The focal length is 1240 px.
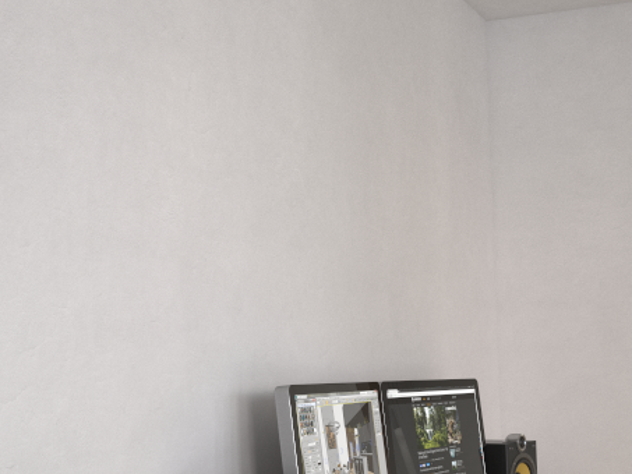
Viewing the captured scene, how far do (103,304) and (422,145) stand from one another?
1.97 metres

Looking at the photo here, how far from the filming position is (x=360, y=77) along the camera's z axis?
3609 mm

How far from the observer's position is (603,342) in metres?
4.63

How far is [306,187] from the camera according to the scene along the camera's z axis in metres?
3.20

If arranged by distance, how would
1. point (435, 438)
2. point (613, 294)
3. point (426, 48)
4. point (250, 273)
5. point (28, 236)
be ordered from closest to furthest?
1. point (28, 236)
2. point (250, 273)
3. point (435, 438)
4. point (426, 48)
5. point (613, 294)

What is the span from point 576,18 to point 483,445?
5.95 ft

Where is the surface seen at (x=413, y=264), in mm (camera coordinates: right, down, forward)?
(311, 87, 3934)

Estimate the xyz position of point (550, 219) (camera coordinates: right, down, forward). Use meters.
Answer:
(0.90, -0.07, 4.75)

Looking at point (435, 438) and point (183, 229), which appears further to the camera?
point (435, 438)

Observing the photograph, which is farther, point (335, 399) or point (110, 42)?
point (335, 399)

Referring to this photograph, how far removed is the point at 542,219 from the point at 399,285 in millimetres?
1166

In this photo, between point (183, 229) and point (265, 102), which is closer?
point (183, 229)

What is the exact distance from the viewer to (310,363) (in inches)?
124

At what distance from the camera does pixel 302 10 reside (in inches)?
128

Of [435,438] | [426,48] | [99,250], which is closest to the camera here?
[99,250]

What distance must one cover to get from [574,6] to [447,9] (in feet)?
1.99

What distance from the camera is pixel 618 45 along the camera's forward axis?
4.71 meters

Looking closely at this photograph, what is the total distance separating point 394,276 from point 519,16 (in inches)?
62.7

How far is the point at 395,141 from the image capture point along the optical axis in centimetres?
385

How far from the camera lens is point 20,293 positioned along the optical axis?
2.08 meters

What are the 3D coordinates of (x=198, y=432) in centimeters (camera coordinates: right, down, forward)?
(-25, 41, 261)

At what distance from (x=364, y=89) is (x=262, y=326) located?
1.00m

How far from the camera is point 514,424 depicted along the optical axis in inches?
186
